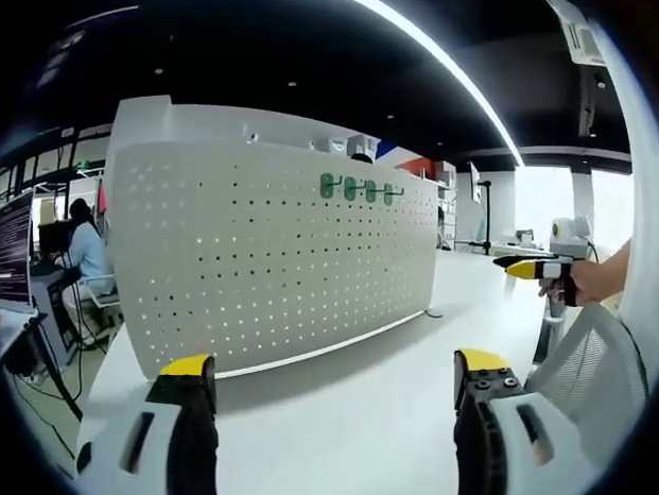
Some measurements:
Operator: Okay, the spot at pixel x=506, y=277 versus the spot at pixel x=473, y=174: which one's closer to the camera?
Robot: The spot at pixel x=506, y=277
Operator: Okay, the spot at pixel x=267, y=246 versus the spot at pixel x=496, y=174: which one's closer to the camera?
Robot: The spot at pixel x=267, y=246
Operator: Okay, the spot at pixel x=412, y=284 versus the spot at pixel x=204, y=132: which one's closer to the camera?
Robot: The spot at pixel x=412, y=284
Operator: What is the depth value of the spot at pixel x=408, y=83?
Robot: 2.20m
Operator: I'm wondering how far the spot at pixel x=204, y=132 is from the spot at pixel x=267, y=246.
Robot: 2.72m
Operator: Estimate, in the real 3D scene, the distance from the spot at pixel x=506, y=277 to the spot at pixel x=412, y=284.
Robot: 0.85m
